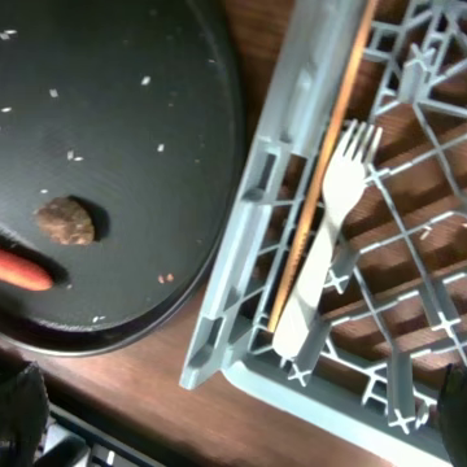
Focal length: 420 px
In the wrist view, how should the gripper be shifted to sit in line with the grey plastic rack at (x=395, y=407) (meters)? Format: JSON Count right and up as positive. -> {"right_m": 0.074, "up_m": -0.093}
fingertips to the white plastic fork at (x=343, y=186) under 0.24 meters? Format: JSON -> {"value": true}
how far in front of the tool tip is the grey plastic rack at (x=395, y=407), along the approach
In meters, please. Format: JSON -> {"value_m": 0.080}
